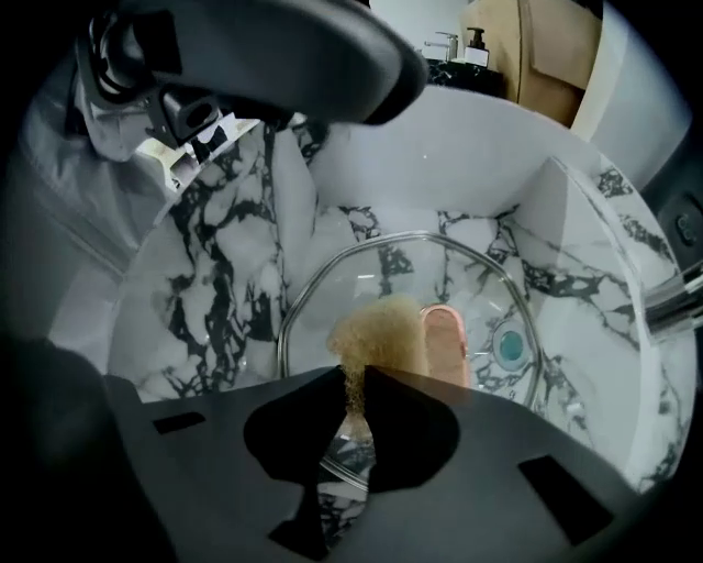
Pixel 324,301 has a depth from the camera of 7.9 in.
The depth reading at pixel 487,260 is 7.5 in.
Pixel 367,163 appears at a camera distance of 7.4 in.
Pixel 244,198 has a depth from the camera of 4.5 in.
